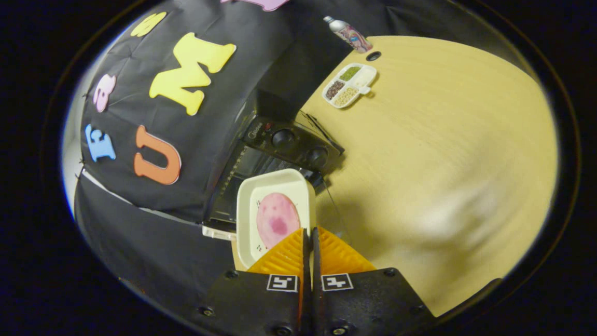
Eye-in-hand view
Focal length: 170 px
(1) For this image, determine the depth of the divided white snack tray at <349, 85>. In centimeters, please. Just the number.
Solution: 36.1
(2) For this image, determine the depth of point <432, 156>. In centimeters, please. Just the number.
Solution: 17.8
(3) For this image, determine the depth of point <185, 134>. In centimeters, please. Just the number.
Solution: 57.1
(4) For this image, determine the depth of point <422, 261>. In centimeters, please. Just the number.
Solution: 13.4
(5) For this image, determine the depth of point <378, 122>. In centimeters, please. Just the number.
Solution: 27.9
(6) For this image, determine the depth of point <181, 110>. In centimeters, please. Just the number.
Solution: 50.9
